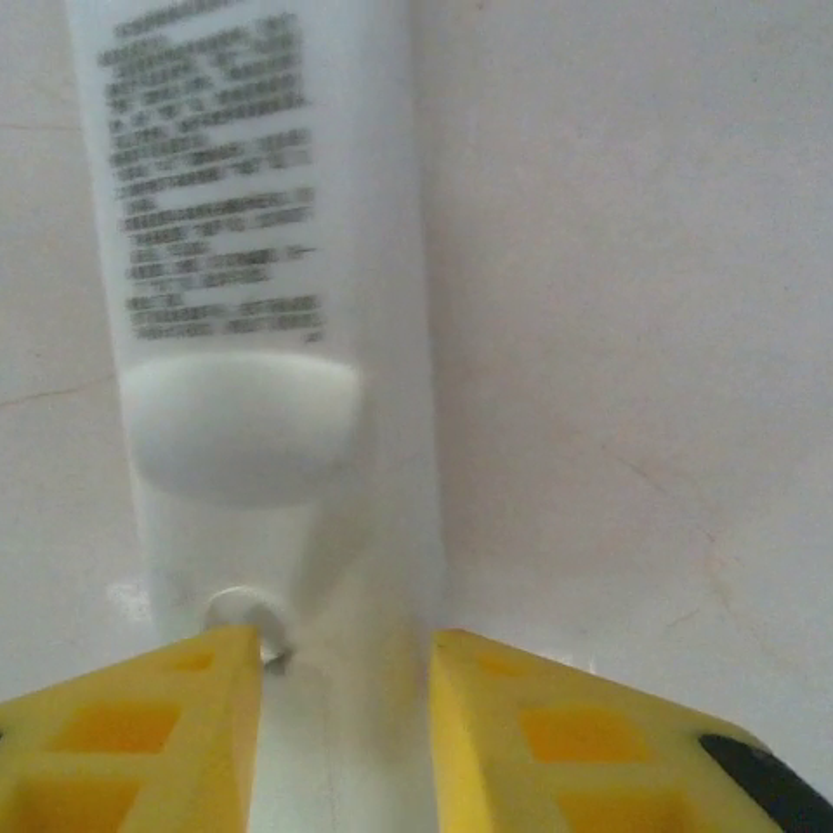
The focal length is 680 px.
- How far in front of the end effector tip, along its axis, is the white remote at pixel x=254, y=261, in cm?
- About 1.3 cm
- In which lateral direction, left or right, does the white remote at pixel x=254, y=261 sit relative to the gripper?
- Left
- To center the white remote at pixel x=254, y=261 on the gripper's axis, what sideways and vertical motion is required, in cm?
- 1.1 cm left / 5.2 cm up
